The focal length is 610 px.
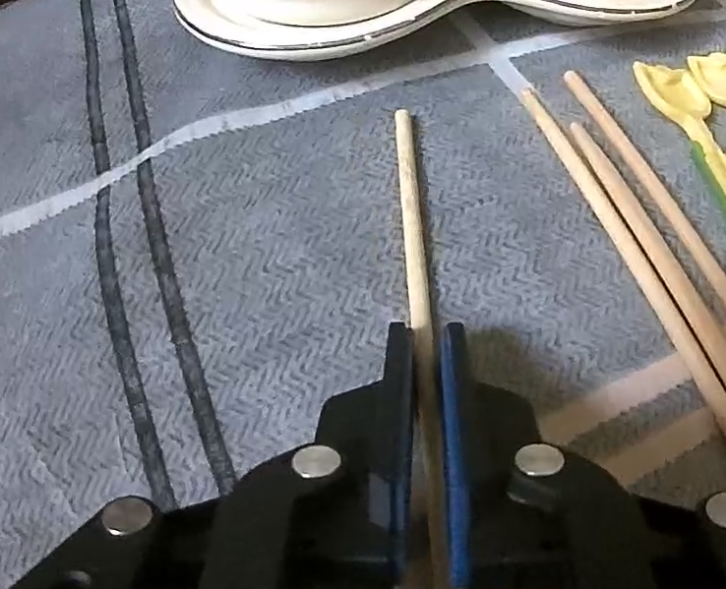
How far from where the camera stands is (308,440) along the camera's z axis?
125 mm

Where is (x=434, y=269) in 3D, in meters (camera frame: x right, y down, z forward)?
(0.017, -0.006, 0.143)

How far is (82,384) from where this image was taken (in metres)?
0.133

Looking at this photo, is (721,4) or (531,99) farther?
(721,4)

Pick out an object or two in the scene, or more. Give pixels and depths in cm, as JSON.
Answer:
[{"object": "lone wooden chopstick", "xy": [411, 185], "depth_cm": 15.4}]

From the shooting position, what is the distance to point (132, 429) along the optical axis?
0.417 feet

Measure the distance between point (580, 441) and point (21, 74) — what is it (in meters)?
0.220

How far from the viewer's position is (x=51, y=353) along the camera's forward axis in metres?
0.137

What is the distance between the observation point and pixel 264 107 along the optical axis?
17.4 centimetres

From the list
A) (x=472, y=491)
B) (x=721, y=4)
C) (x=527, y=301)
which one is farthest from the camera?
(x=721, y=4)

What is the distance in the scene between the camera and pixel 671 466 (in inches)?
4.49

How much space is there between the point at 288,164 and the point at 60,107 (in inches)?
3.50

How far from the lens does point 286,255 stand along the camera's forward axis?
0.484 ft

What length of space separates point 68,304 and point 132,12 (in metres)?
0.122

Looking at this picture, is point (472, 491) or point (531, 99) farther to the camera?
point (531, 99)

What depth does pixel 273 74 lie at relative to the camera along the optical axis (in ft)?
0.591

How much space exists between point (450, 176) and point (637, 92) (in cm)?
7.1

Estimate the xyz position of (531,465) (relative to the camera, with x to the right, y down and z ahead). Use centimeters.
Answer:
(2.1, 2.3, 7.5)
